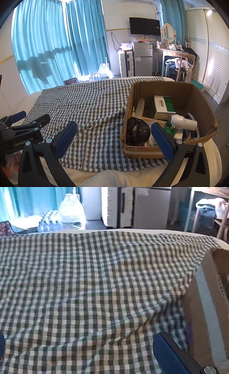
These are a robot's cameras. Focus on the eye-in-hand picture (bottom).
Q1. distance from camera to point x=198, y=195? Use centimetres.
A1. 166.8 cm.

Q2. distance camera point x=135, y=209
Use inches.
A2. 69.1 in.

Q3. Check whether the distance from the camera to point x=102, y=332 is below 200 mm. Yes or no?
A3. No.

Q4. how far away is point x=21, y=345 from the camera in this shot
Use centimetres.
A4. 30.6 cm.

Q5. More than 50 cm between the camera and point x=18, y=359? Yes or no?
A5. No.

